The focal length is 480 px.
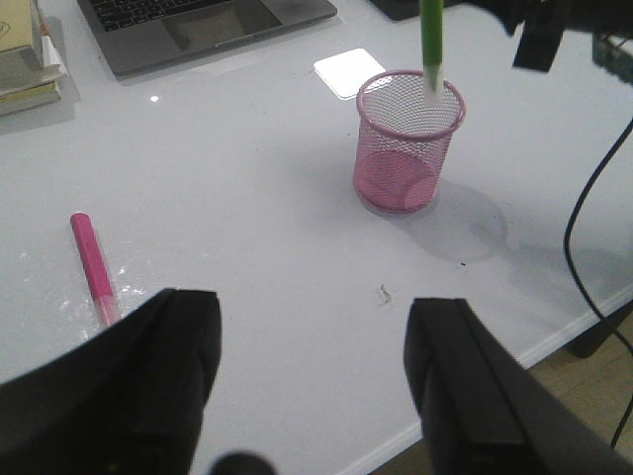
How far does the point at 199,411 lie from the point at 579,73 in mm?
635

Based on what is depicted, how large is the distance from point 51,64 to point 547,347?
0.552 metres

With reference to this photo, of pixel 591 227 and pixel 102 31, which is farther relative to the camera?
pixel 102 31

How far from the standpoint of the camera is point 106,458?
2.93 inches

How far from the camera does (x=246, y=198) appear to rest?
461 millimetres

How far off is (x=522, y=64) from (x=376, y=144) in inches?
5.02

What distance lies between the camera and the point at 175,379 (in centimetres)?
8.2

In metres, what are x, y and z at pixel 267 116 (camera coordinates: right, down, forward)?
(-0.055, -0.109, 0.535)

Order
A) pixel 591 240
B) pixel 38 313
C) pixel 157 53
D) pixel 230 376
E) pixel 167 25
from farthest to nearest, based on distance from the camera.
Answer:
pixel 167 25 → pixel 157 53 → pixel 591 240 → pixel 38 313 → pixel 230 376

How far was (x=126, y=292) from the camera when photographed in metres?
0.397

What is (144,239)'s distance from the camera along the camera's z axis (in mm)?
430

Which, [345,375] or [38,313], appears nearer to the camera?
[345,375]

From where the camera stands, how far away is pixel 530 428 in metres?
0.072

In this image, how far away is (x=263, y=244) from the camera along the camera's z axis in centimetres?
42.8

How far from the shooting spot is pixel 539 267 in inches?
16.51

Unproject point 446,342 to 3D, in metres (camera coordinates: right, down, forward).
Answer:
(0.025, 0.025, 0.094)

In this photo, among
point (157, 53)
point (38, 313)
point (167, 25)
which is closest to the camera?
point (38, 313)

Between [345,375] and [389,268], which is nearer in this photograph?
[345,375]

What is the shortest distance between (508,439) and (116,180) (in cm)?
46.4

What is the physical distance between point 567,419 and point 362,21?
653 millimetres

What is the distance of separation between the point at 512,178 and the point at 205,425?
357 millimetres

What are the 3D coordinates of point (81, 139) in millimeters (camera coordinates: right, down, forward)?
(-245, -79, 508)

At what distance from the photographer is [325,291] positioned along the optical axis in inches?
15.78
